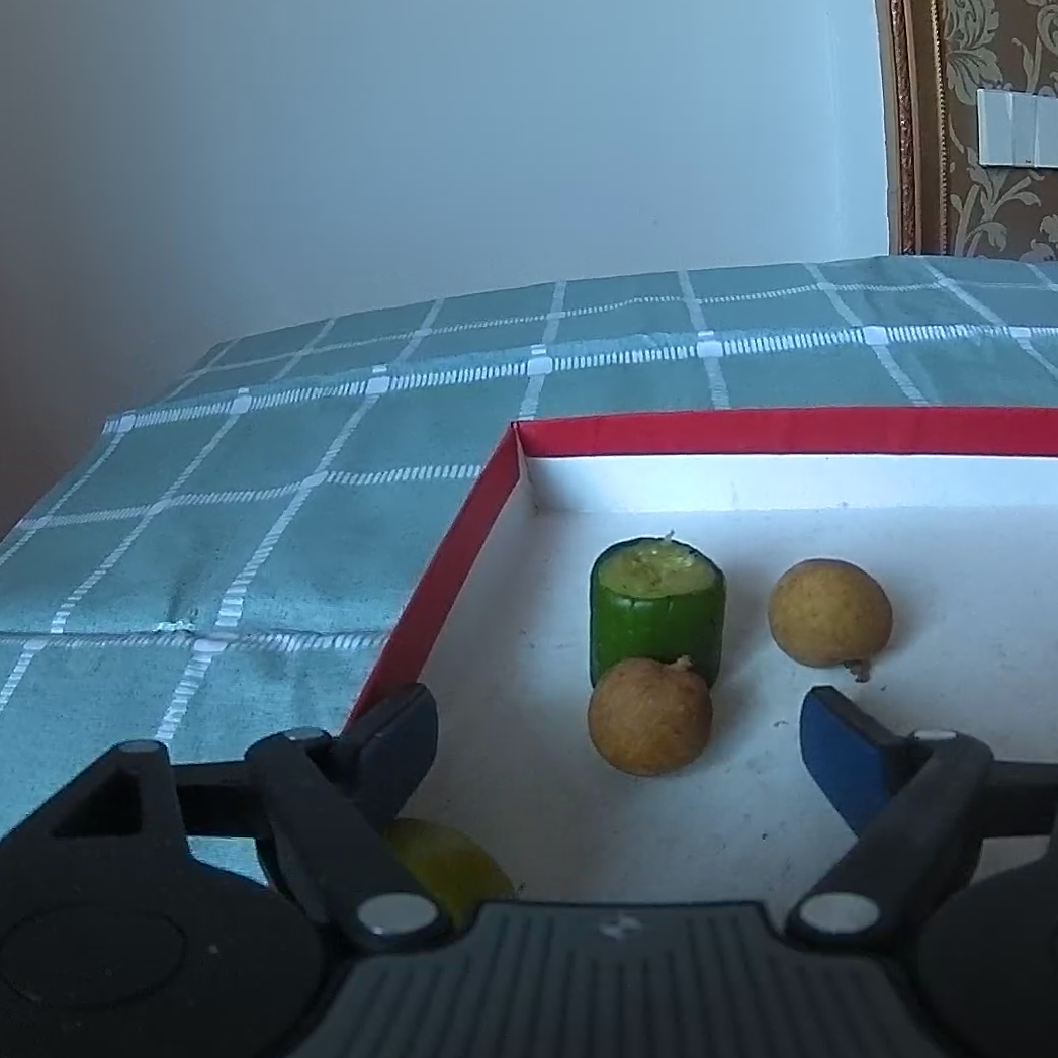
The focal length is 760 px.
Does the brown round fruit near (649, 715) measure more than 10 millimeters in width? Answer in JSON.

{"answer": true}

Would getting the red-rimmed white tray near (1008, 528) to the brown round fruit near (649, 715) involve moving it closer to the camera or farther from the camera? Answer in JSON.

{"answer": "closer"}

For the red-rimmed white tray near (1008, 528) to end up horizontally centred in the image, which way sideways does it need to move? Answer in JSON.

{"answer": "left"}

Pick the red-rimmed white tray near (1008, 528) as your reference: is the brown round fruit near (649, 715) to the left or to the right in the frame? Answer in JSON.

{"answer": "left"}

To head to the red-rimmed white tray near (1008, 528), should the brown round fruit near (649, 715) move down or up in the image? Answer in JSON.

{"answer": "up"}

